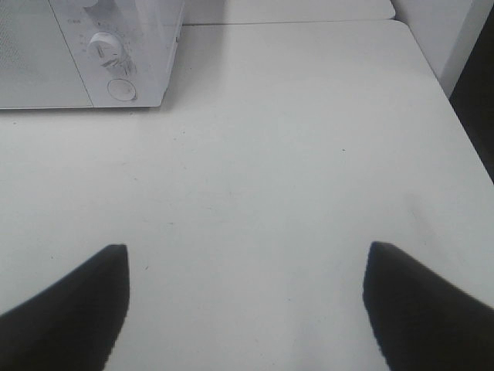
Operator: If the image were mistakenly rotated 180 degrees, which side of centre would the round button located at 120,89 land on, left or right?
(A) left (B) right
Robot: B
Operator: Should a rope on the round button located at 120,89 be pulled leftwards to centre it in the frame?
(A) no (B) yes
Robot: A
